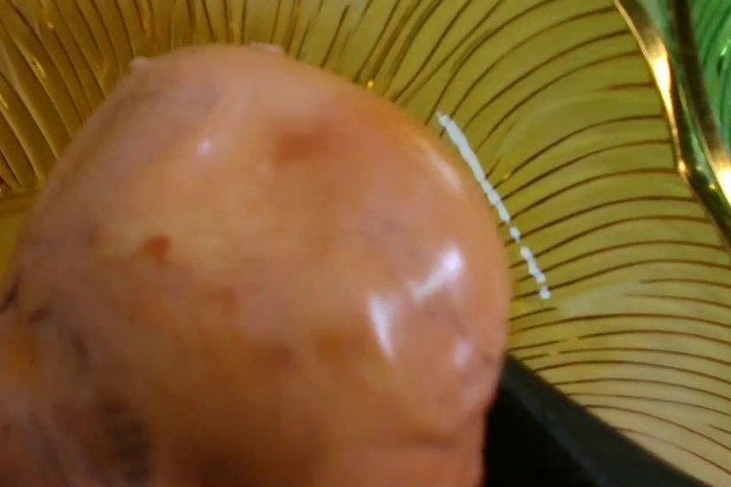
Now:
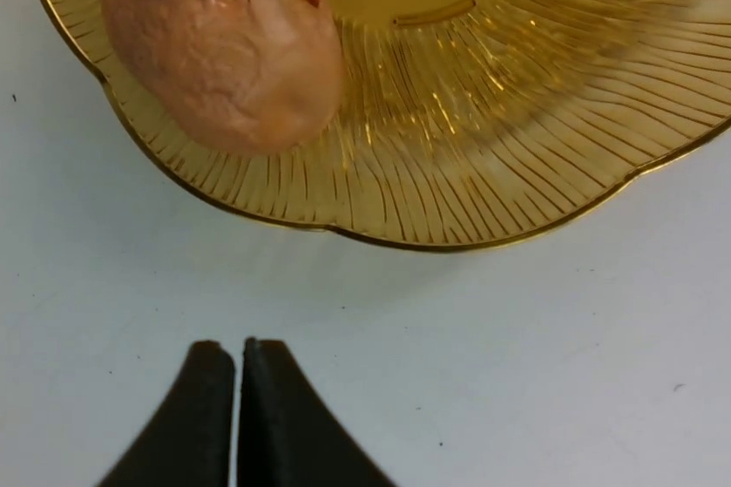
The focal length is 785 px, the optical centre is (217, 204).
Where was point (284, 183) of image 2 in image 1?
out of view
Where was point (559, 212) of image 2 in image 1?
out of view
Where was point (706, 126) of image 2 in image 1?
out of view
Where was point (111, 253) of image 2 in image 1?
out of view
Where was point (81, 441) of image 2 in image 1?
out of view
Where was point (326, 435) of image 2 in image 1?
on the gripper
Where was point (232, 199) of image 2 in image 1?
out of view
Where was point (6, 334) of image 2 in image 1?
out of view
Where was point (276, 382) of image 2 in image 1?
on the gripper
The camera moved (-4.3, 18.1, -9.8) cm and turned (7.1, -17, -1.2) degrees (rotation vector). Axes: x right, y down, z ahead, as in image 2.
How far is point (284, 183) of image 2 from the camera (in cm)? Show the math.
In image 1: out of view, so can't triangulate
Estimated depth: about 26.5 cm
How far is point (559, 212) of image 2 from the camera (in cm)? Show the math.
In image 1: out of view, so can't triangulate
Estimated depth: about 24.2 cm
